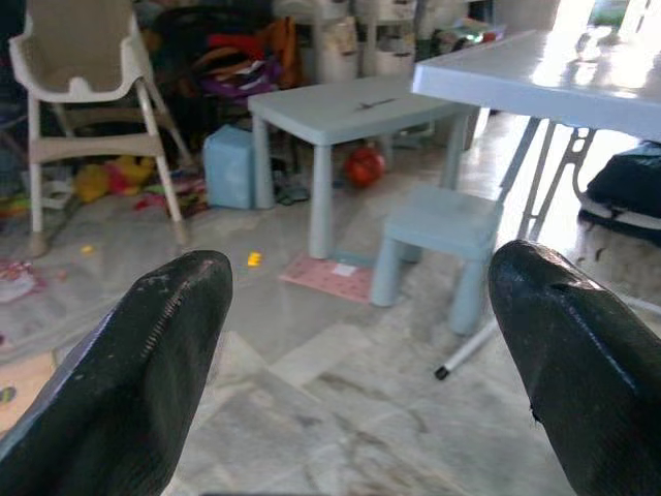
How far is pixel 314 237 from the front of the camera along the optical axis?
4.633 feet

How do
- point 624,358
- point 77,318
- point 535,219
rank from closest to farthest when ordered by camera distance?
point 624,358 < point 535,219 < point 77,318

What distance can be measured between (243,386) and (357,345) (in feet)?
1.028

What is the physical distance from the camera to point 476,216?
1154 mm

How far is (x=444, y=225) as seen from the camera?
1.116 m

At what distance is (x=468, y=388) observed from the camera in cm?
102.6

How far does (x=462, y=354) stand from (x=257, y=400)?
20.11 inches

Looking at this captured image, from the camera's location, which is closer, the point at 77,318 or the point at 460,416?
the point at 460,416

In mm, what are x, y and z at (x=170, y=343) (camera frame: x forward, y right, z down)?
(67, -26, 15)

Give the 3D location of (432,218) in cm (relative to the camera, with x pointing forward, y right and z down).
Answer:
(114.9, 27.0, -8.0)

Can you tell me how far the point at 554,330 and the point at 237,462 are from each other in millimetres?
946

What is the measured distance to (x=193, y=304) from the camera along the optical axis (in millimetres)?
76

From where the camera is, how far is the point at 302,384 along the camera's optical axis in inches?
40.64

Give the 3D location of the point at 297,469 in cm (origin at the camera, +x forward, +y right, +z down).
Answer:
(87.1, -7.2, 45.8)

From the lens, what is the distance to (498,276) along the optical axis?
0.320ft

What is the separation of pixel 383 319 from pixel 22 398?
91.3 cm

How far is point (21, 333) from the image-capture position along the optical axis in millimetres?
1162

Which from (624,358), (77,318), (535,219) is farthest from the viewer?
(77,318)

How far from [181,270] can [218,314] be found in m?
0.018

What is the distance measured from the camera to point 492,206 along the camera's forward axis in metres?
1.193

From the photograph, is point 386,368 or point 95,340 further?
point 386,368

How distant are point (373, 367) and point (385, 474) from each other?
0.873 ft

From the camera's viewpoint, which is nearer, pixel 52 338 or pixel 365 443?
pixel 365 443
